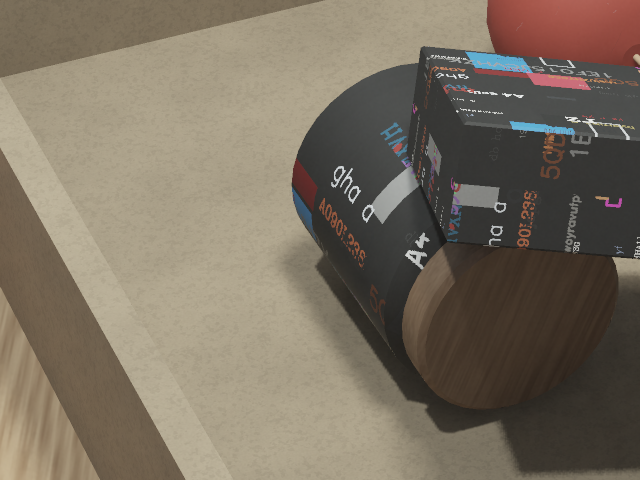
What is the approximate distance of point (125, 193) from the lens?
89.9cm

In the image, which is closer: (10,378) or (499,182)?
(499,182)

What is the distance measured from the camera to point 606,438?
0.79m

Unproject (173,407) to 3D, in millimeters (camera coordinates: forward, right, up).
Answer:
(694, -41, -47)

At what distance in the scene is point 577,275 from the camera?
772 mm

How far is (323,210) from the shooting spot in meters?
0.81

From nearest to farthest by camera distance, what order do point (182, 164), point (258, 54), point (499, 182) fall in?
point (499, 182) < point (182, 164) < point (258, 54)

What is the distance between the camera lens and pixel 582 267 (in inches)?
30.36

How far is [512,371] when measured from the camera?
78.5cm

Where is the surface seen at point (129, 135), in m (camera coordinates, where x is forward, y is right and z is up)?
(0.928, -0.071, 0.039)

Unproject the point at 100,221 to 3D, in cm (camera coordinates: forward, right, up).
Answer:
(88.5, -7.8, 0.7)

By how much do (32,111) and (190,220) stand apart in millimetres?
95

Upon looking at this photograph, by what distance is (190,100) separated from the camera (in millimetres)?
946

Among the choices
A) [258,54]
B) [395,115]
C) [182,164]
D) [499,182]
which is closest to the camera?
[499,182]

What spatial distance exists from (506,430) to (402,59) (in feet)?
0.72

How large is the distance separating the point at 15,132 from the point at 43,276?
52 millimetres

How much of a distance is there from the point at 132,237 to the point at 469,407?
0.506ft

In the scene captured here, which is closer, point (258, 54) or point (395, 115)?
point (395, 115)

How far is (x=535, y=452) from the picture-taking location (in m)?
0.78

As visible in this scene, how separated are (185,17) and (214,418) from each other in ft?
0.76

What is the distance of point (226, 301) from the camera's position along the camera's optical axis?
0.85 metres

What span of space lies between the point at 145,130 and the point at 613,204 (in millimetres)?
273
